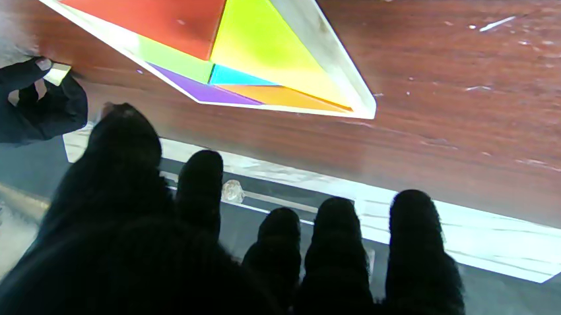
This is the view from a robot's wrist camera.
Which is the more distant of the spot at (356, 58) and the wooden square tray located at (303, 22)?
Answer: The spot at (356, 58)
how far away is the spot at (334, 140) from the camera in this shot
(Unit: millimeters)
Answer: 338 millimeters
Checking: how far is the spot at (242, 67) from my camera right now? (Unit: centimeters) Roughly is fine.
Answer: 21 centimeters
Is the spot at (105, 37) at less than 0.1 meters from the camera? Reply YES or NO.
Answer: NO
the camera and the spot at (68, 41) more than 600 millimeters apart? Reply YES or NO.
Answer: NO
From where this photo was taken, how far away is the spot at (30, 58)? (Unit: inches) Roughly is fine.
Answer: 13 inches
